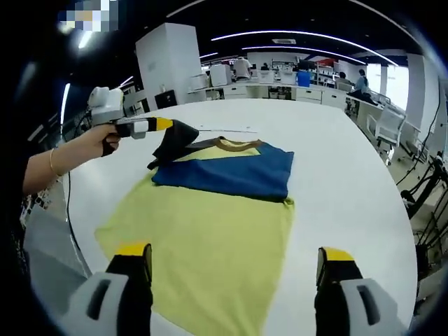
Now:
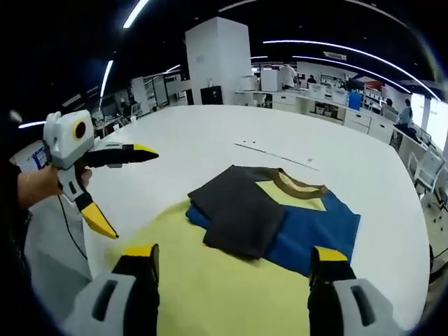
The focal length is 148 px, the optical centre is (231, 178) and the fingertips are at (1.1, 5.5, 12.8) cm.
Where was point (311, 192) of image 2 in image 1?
[246, 145]
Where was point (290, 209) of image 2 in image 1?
[229, 159]
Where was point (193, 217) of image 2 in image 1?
[158, 180]
